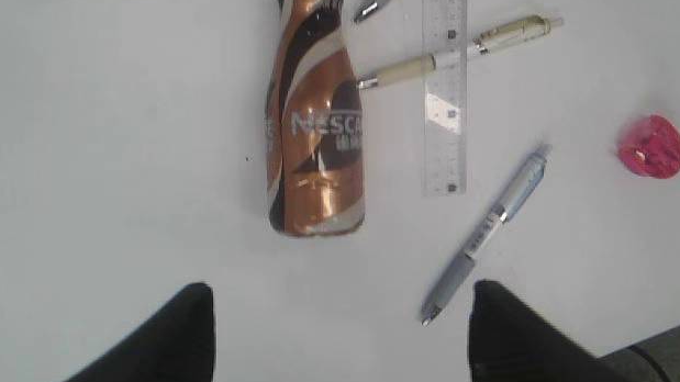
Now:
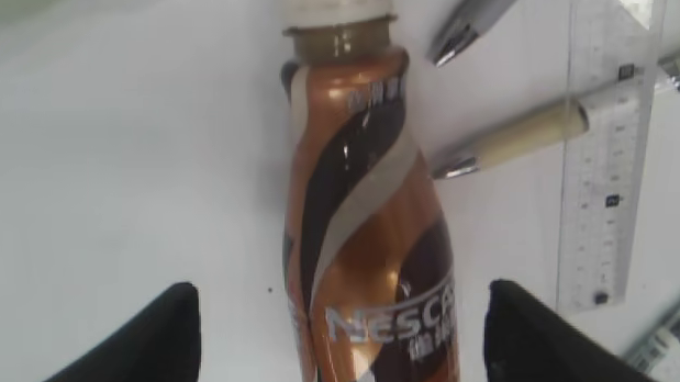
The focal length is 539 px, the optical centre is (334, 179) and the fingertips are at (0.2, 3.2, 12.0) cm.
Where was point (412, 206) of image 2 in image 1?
[340, 65]
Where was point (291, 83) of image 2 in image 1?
out of view
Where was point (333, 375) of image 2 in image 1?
[292, 159]
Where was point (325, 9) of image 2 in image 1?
out of view
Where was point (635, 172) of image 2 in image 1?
[462, 96]
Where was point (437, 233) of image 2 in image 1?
[352, 86]
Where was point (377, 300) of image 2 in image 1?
[320, 106]
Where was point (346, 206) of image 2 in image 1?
[307, 56]
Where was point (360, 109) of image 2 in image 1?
[318, 7]
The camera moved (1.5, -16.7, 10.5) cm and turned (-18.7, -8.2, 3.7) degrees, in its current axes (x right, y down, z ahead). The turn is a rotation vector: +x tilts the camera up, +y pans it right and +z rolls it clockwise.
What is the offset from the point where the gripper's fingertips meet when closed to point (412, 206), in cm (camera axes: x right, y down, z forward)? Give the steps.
Same point in image 1: (340, 65)
Lens distortion: small
With the camera's turn undone = (340, 65) rotated by (18.7, 8.2, -3.7) degrees = (410, -146)
Shift in y = -146 - 206 = -352 px
Pixels from centre = -146 - 179 = -325 px
Depth = (focal length × move down - pixels from centre × move ahead) / shift = (539 × (-16.7) - (-325) × 10.5) / (-352) = (-9001.3 - (-3412.5)) / (-352) = -5588.8 / (-352) = 15.9 cm
Right of the camera = (x - centre x) × depth / focal length = (412 - 334) × 15.9 / 539 = 2.3 cm
Down from the camera = (y - centre y) × depth / focal length = (206 - 179) × 15.9 / 539 = 0.8 cm
From the fingertips = (right, down, depth) - fingertips = (2.3, 0.8, 15.9) - (0.2, 3.2, 12.0) = (2.1, -2.4, 3.9) cm
Between the fingers? no
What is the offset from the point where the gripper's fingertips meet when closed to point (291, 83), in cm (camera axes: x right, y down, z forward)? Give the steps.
Same point in image 1: out of view, so can't triangulate
Estimated depth ≈ 15.3 cm
Right of the camera = (x - centre x) × depth / focal length = (291 - 334) × 15.3 / 539 = -1.2 cm
Down from the camera = (y - centre y) × depth / focal length = (83 - 179) × 15.3 / 539 = -2.7 cm
From the fingertips = (right, down, depth) - fingertips = (-1.2, -2.7, 15.3) - (0.2, 3.2, 12.0) = (-1.4, -5.9, 3.3) cm
Between the fingers? no
